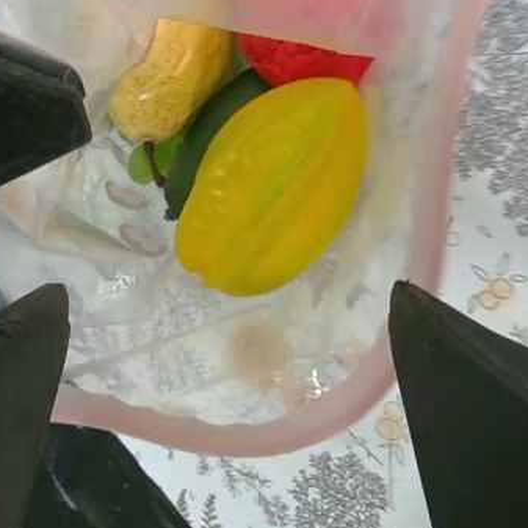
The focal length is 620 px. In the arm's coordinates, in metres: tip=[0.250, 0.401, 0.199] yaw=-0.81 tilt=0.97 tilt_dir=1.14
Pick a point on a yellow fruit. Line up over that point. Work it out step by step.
Yellow fruit: at (159, 96)
Where the gripper would land: (403, 260)
Offset right in the image ≈ -0.078 m
Offset up in the image ≈ 0.072 m
Image right, in the arm's axes = (cos(yaw), sin(yaw)) = (cos(-0.81), sin(-0.81)) = (0.689, -0.724)
Image up, in the arm's axes = (-sin(yaw), cos(yaw)) = (0.724, 0.689)
Move = offset right × image right + offset up × image up = -0.078 × (0.689, -0.724) + 0.072 × (0.724, 0.689) = (-0.002, 0.106) m
New position = tip + move = (0.250, 0.401) + (-0.002, 0.106) = (0.248, 0.507) m
Length of the move = √((-0.002)² + 0.106²) = 0.106 m
Lined up before the move (within 0.02 m)? 0.106 ≥ 0.02, so no
